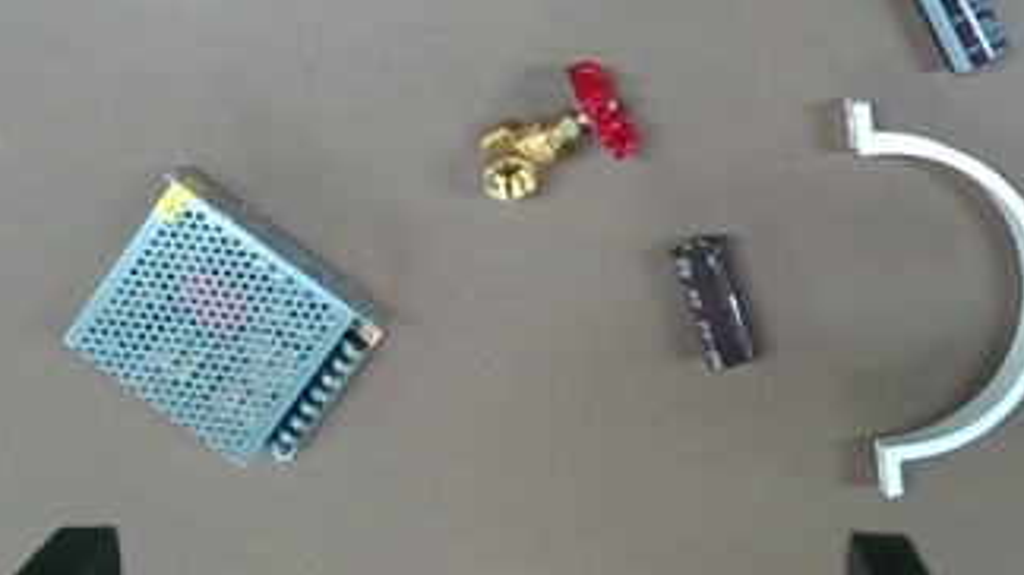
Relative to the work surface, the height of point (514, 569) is 0.0 inches.
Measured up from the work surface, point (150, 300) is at 1.2 inches.
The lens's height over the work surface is 24.3 inches.
